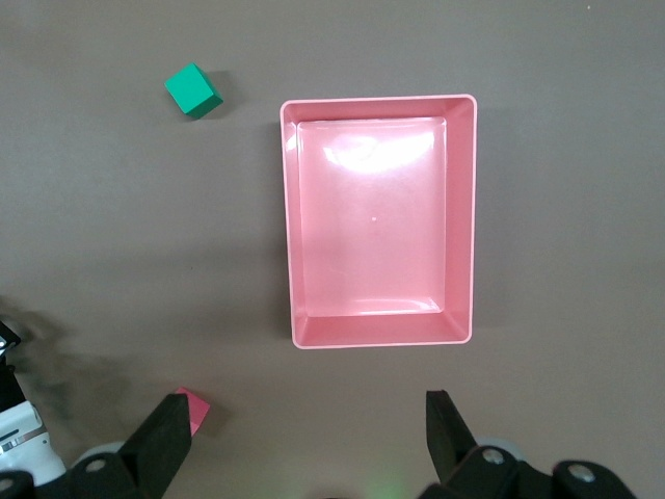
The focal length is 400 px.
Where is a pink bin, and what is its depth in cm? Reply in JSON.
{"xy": [380, 224], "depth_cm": 61.6}
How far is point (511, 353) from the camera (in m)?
0.65
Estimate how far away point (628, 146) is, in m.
0.59
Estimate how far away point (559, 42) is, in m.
0.57
